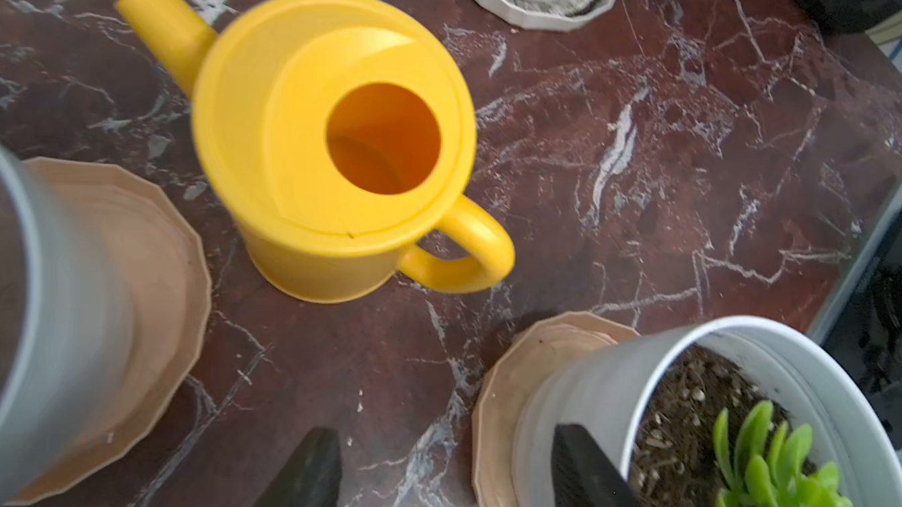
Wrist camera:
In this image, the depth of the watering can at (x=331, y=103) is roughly 15.6 cm.
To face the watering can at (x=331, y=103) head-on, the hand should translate 3.9 cm to the left and 4.2 cm up.
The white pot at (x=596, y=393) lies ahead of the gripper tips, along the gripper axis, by 6.1 cm.
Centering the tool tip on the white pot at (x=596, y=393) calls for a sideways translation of 5.9 cm to the right.
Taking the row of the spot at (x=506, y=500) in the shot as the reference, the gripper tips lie above it.
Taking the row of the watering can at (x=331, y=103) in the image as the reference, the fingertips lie below it.
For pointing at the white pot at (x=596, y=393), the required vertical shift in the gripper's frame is down.
